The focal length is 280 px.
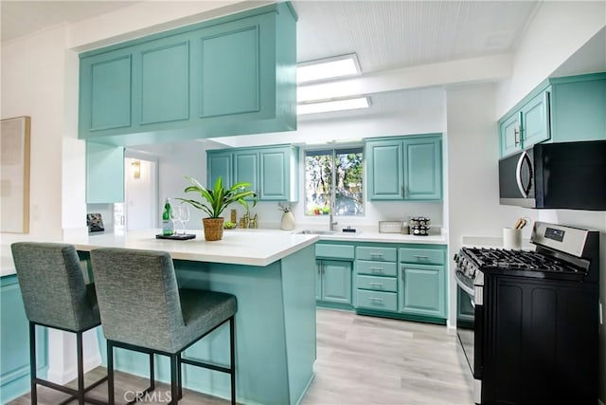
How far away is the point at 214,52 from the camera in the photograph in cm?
187

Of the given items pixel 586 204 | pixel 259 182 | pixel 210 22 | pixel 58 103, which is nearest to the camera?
pixel 586 204

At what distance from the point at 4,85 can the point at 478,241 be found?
4498 mm

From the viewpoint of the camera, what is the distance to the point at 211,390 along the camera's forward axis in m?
1.86

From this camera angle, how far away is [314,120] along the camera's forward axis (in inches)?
158

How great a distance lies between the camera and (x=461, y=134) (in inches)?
110

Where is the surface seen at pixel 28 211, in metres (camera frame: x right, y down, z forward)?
(-2.21, 0.07, 2.26)

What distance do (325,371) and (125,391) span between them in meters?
1.39

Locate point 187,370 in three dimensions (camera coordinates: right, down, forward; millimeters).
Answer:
(-780, 1137, 1908)

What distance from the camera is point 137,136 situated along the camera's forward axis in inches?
86.3

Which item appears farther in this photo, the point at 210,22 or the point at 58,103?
the point at 58,103

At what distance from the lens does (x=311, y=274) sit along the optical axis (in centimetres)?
205

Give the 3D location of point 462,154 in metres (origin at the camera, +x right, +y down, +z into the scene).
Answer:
(1.59, -0.48, 2.80)

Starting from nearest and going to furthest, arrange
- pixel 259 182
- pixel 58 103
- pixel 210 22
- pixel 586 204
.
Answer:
pixel 586 204, pixel 210 22, pixel 58 103, pixel 259 182

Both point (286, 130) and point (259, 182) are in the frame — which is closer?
point (286, 130)

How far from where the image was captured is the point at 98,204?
2486 millimetres

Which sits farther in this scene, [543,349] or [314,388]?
[314,388]

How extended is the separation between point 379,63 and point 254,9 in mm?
1325

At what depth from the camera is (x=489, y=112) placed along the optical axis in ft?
8.95

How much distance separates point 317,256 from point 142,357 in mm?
1987

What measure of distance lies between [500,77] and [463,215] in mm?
1278

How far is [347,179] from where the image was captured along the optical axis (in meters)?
4.05

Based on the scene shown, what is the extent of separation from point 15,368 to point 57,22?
2491 mm
